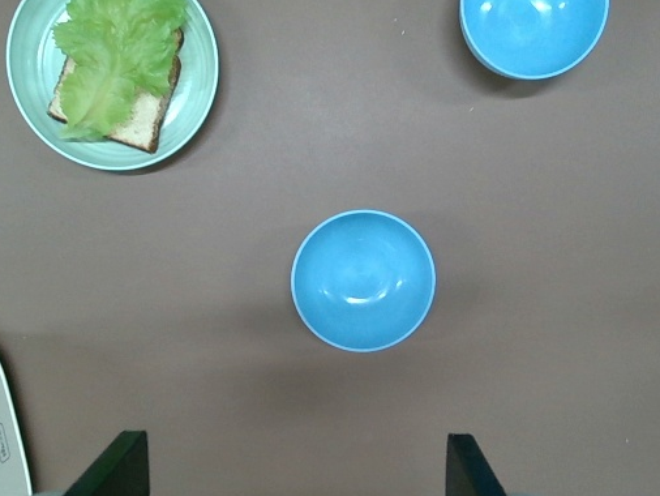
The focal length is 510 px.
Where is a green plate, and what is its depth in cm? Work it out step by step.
Location: (33, 55)
Endpoints: (15, 13), (209, 110)
Size in pixels = √((209 − 15)² + (110 − 13)²) = 217 px
Real size ≈ 20.2 cm
Distance = focal length × real size ÷ size in pixels = 510 × 20.2 ÷ 217 = 47.5 cm
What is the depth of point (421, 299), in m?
0.483
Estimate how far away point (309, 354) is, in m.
0.533
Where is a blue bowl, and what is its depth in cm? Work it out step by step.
Location: (363, 268)
Endpoints: (291, 281), (435, 281)
Size in pixels = 435 − 291 = 144 px
Real size ≈ 13.6 cm
Distance = focal length × real size ÷ size in pixels = 510 × 13.6 ÷ 144 = 48.2 cm
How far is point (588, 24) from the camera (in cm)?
46.6
